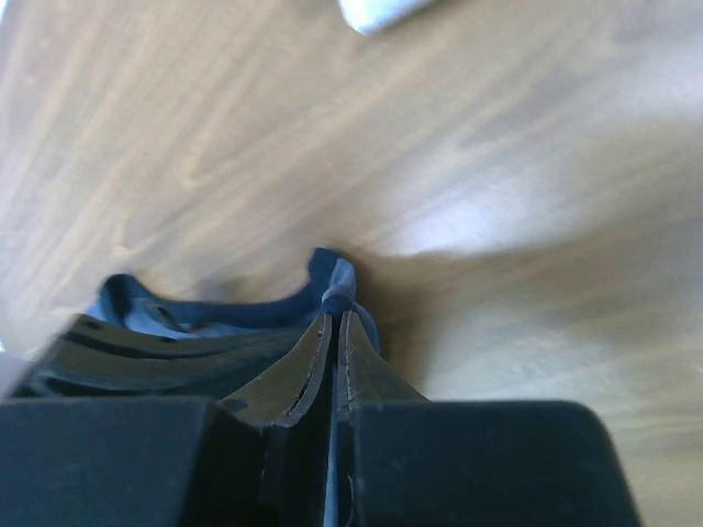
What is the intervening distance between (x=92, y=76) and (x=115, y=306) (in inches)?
6.63

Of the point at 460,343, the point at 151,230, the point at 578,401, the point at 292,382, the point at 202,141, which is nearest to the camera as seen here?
the point at 292,382

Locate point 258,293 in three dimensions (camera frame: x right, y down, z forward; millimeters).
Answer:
(-55, 16, 251)

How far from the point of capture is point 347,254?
0.684ft

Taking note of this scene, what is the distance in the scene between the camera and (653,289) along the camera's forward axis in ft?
0.458

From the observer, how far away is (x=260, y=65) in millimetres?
216

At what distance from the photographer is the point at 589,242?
0.148 meters

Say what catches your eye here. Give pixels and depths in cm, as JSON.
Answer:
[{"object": "pinched navy strap", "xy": [336, 277], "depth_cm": 20.1}]

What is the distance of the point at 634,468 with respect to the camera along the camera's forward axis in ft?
0.505

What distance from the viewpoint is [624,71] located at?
13.3cm

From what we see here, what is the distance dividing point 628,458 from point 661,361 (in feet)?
0.129

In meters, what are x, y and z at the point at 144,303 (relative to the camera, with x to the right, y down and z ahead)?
(-0.154, 0.027, 0.318)

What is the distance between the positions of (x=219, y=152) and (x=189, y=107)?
36 millimetres

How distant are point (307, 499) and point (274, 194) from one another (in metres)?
0.182

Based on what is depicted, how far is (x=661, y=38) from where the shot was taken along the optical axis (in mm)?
126

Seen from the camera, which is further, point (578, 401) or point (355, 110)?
point (355, 110)

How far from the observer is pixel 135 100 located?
283 millimetres

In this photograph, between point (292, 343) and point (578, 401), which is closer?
point (578, 401)
